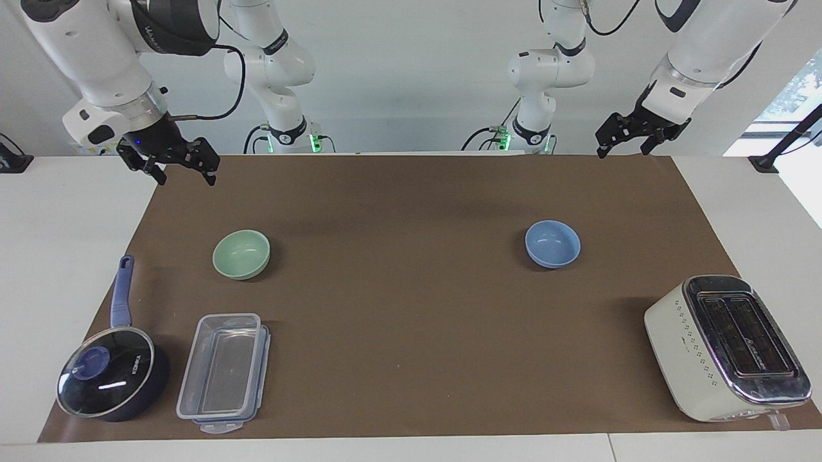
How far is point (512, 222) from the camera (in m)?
1.104
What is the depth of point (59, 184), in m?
1.146
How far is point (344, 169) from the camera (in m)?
1.207
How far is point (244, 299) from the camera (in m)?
0.949
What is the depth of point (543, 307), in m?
0.956
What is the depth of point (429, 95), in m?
1.811
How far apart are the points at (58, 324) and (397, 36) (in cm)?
141.2
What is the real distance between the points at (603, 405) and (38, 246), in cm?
142.4
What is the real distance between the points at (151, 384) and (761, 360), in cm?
115.0
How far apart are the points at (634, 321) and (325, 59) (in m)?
1.462
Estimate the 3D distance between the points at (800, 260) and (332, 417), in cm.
127.1
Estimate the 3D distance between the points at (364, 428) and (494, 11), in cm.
147.9
